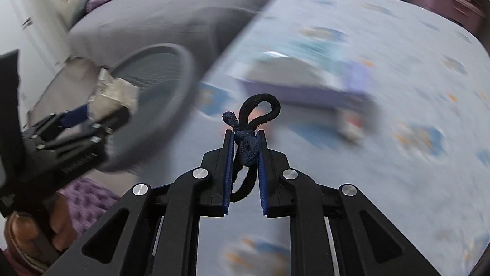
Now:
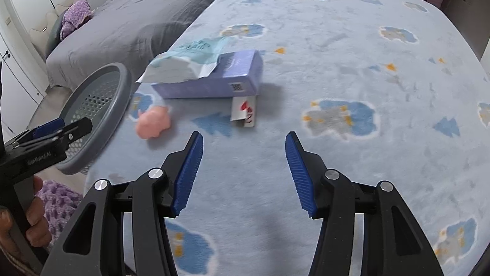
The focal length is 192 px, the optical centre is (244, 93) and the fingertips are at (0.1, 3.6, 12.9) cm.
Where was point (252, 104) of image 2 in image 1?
[356, 118]
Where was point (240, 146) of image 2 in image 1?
[347, 161]
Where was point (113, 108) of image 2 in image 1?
[181, 100]
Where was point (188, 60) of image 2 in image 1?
[310, 64]
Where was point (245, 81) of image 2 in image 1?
[362, 95]
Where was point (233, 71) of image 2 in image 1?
[351, 84]
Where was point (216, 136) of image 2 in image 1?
[321, 148]
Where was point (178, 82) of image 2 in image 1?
[288, 85]
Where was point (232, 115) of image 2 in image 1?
[339, 128]
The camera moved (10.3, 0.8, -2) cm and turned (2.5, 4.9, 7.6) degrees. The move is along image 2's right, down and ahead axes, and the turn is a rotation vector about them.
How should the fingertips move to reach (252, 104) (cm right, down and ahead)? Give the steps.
Same point in image 1: (356, 118)
Lens distortion: too large to triangulate
Estimated depth ≈ 21.7 cm
Right of the camera = (x - centre x) * depth / focal length = (252 - 244) * 21.7 / 192 = 0.9 cm
Down from the camera = (y - centre y) * depth / focal length = (104 - 93) * 21.7 / 192 = 1.2 cm
From the fingertips = (right, down, depth) - fingertips = (0.9, 1.2, 21.7) - (0.1, 3.6, 12.9) = (0.8, -2.4, 8.8) cm
Is that point where the fingertips would close? no
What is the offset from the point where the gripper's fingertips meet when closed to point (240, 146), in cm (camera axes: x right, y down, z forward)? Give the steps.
Same point in image 1: (347, 161)
Lens distortion: too large to triangulate
Estimated depth ≈ 19.4 cm
Right of the camera = (x - centre x) * depth / focal length = (240 - 244) * 19.4 / 192 = -0.4 cm
Down from the camera = (y - centre y) * depth / focal length = (146 - 93) * 19.4 / 192 = 5.4 cm
From the fingertips = (right, down, depth) - fingertips = (-0.4, 5.4, 19.4) - (0.1, 3.6, 12.9) = (-0.5, 1.8, 6.5) cm
Is that point where the fingertips would close? no
